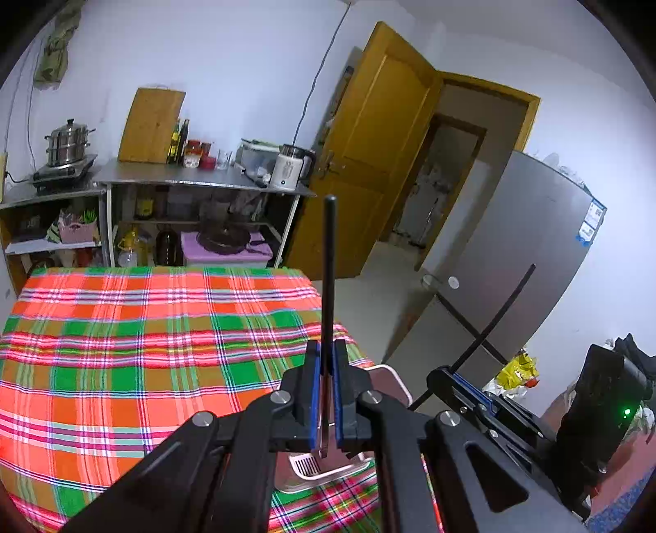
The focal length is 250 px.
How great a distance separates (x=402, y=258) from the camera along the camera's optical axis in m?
3.230

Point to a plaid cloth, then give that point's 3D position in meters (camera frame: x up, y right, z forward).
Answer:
(122, 349), at (-0.105, -0.314, 0.291)

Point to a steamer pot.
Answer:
(66, 141)

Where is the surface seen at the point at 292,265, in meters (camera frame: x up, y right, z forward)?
(0.118, -0.223, 1.755)

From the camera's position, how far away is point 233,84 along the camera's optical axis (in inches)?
42.15

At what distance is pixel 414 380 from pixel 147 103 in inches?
82.37

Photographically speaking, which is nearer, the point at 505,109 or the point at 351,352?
the point at 351,352

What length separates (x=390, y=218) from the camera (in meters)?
3.251

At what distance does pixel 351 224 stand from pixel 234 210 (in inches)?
33.01

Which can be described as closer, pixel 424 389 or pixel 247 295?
pixel 247 295

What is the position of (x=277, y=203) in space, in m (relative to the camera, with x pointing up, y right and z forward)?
(0.524, -0.312, 1.612)

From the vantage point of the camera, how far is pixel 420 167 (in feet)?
9.950

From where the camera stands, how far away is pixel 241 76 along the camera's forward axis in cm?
105.5

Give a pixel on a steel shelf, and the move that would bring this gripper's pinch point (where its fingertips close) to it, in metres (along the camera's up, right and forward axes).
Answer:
(197, 180), offset (0.502, -0.586, 0.862)

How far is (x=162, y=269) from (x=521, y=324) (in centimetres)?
120.2

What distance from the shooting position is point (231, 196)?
1428 mm

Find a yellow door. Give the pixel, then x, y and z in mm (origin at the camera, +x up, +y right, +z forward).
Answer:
[369, 156], at (834, 298, 1508)

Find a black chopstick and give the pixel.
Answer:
(329, 279)

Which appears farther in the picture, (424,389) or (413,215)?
(413,215)

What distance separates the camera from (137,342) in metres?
0.312

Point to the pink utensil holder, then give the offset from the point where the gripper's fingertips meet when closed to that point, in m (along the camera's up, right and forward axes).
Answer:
(390, 379), offset (-0.083, 0.080, 0.153)

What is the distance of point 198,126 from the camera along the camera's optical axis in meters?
1.129

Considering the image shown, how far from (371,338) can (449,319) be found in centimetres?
71.7
